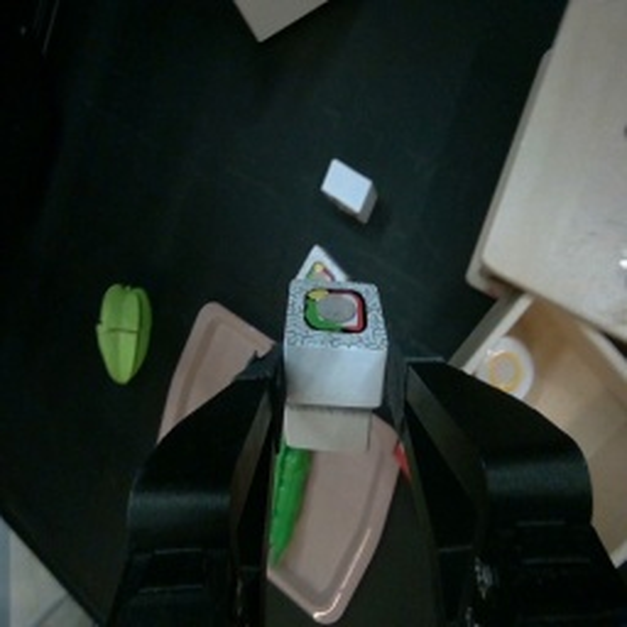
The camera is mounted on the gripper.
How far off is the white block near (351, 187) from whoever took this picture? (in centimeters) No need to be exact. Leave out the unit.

31

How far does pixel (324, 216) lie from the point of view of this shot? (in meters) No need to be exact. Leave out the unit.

0.36

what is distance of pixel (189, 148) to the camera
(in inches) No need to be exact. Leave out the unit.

16

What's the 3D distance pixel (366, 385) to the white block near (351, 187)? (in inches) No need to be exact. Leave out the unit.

8

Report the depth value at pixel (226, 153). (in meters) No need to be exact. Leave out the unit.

0.39

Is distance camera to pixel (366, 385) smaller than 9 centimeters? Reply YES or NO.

NO

